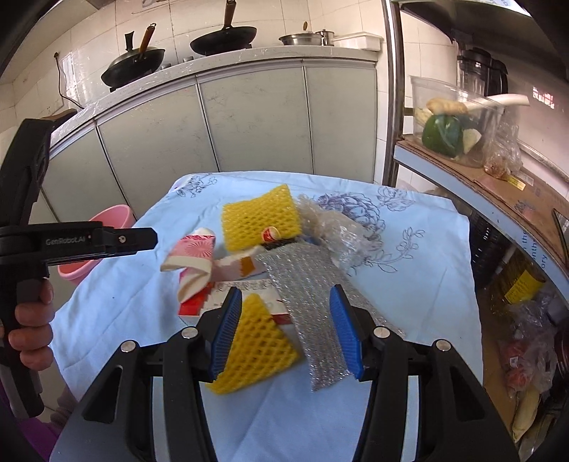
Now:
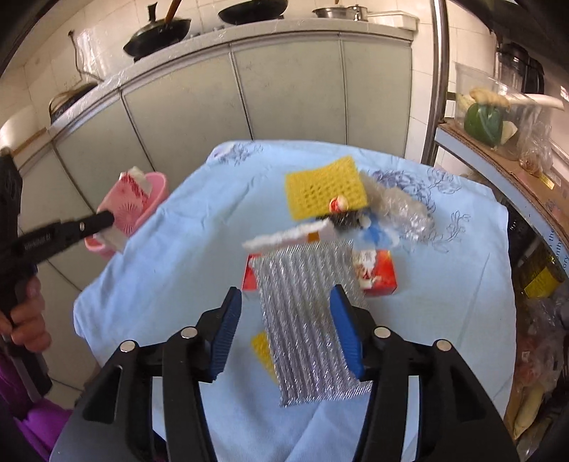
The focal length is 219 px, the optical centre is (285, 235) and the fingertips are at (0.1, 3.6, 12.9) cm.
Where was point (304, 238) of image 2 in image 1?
[238, 269]
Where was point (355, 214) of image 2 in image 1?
[293, 241]
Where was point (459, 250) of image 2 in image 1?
[411, 267]
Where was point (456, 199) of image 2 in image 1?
[408, 215]
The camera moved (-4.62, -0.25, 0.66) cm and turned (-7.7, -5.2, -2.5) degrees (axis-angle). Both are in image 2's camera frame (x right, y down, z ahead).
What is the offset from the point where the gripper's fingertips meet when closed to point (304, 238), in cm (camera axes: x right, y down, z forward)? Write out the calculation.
Same point in image 1: (238, 269)
Lens distortion: small
Without the rotation = (238, 269) rotated by (7.7, 5.2, 2.5) degrees = (258, 237)
Disparity in x = 258 - 304 = -46 px
Pixels from centre = 258 - 285 = -27 px
Depth = (focal length * move right - pixels from centre * move ahead) / disparity = (219 * (-4.62) - (-27) * 0.66) / (-46) = (-1011.78 - (-17.82)) / (-46) = -993.96 / (-46) = 21.6 cm
Right of the camera = (x - centre x) * depth / focal length = (304 - 285) * 21.6 / 219 = 1.9 cm
Down from the camera = (y - centre y) * depth / focal length = (238 - 235) * 21.6 / 219 = 0.3 cm
Offset = (right, down, depth) - fingertips = (1.9, 0.3, 21.6) - (0.1, 3.6, 12.9) = (1.8, -3.3, 8.7) cm
Between the fingers? no
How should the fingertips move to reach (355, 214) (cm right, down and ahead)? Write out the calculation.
Same point in image 1: (293, 241)
Lens distortion: too large to triangulate
Depth ~ 25.6 cm
Right of the camera ~ 8.5 cm
Down from the camera ~ -2.6 cm
Offset = (right, down, depth) - fingertips = (8.5, -2.6, 25.6) - (0.1, 3.6, 12.9) = (8.4, -6.2, 12.7) cm
Between the fingers? no
